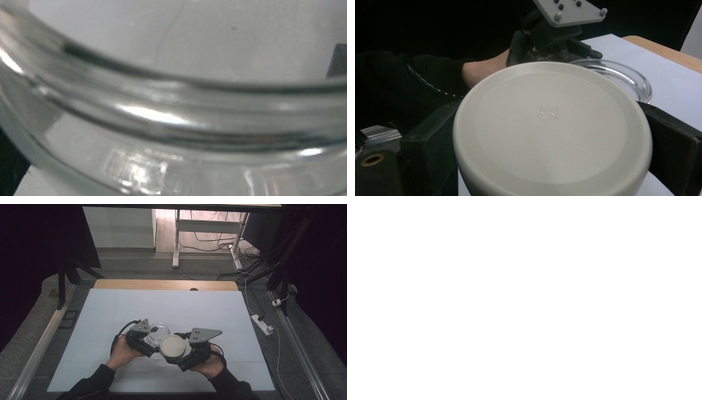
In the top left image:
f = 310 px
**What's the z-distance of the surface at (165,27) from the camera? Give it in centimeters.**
22.4 centimeters

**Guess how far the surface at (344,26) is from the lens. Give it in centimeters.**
23.2 centimeters

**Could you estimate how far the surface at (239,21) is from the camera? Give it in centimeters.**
23.4 centimeters

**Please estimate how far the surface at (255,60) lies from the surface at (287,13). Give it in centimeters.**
5.7 centimeters

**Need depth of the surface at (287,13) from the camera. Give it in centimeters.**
23.9 centimeters

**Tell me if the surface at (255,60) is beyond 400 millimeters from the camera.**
no

